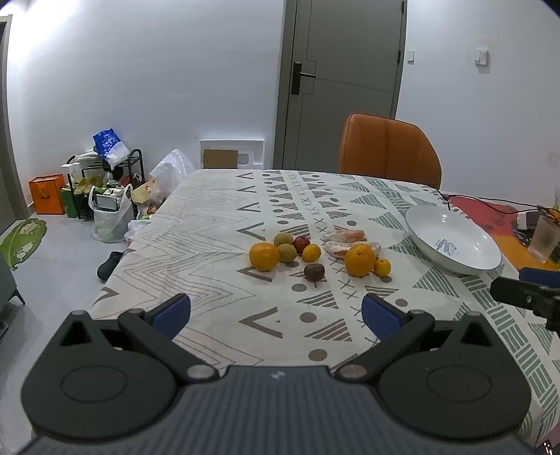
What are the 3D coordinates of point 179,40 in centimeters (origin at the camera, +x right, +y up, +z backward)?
(-65.9, 129.4, -129.0)

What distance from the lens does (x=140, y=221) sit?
1.43 m

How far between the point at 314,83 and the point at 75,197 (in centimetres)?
196.5

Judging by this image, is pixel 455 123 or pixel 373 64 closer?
pixel 455 123

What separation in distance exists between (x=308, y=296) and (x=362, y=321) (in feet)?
0.23

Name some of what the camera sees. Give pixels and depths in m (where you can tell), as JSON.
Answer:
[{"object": "patterned tablecloth", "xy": [210, 238], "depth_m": 0.374}, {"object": "dark plum", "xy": [314, 272], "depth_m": 0.315}, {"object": "frosted glass", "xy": [544, 238]}, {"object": "orange chair", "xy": [389, 151], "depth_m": 0.912}, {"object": "rack", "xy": [137, 158], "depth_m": 1.622}, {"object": "red fruit", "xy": [301, 242], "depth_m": 0.364}]

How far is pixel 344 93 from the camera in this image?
1584 mm

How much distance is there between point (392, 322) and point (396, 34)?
2.09m

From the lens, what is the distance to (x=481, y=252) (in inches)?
14.76

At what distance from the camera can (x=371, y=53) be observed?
1.42 metres

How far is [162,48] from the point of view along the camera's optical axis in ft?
4.28

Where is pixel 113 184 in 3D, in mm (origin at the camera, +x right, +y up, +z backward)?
(-1134, 340, -1521)

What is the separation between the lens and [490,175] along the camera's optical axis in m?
0.87

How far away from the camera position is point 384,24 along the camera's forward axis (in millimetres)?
1291

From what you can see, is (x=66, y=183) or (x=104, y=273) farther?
(x=66, y=183)

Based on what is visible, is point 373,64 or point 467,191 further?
point 373,64

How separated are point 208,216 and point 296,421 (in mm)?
407

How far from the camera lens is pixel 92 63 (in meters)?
1.24
